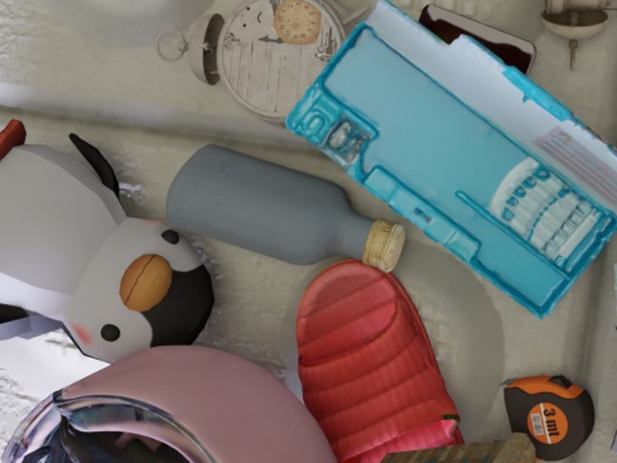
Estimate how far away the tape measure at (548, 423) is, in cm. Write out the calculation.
Edge pixels: (507, 416), (595, 416)
Actual size ~ 6.2 cm
Size in the image = 595 - 507 = 88 px
Focal length ~ 1160 px
Depth = focal length * actual size / size in the image = 1160 * 6.2 / 88 = 81.7 cm
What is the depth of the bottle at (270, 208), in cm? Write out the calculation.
Edge pixels: (172, 180), (401, 252)
Actual size ~ 17.0 cm
Size in the image = sqrt((401 - 172)**2 + (252 - 180)**2) = 240 px
Depth = focal length * actual size / size in the image = 1160 * 17.0 / 240 = 82.2 cm
